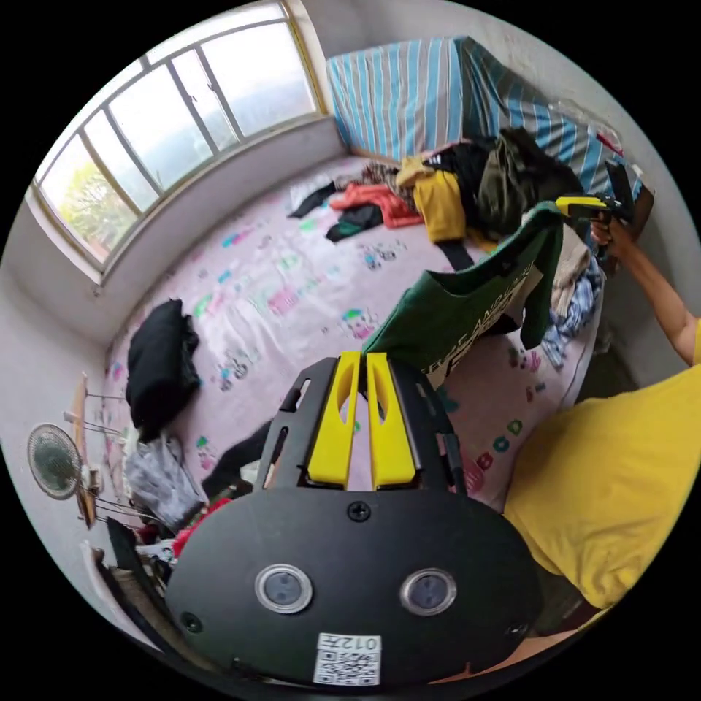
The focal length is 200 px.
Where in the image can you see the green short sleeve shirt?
(466, 310)

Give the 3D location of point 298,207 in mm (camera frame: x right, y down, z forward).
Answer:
(-341, -906, 1014)

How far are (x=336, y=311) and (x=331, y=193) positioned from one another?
89.5cm

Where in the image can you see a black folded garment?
(161, 361)

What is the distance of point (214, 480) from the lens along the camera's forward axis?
485 millimetres

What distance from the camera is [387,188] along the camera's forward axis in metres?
0.767

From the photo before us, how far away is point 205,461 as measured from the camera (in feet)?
1.787

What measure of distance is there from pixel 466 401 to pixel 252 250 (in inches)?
48.00

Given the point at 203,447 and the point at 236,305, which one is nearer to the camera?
the point at 203,447

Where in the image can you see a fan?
[55,460]

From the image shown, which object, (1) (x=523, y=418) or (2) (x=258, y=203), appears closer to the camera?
(1) (x=523, y=418)

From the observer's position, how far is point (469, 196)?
2.059ft

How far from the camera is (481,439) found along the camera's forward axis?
474mm

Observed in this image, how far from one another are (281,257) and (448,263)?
2.452 feet

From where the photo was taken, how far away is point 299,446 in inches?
2.73

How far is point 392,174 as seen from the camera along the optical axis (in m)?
0.709

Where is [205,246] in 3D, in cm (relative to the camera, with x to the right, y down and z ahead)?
(-110.1, -81.3, 113.4)

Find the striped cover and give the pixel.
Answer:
[416, 87]

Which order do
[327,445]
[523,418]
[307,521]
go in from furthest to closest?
[523,418]
[327,445]
[307,521]

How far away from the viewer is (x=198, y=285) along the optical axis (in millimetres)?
935

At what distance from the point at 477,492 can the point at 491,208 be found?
1040mm

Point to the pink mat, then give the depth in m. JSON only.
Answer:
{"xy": [292, 292], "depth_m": 0.765}
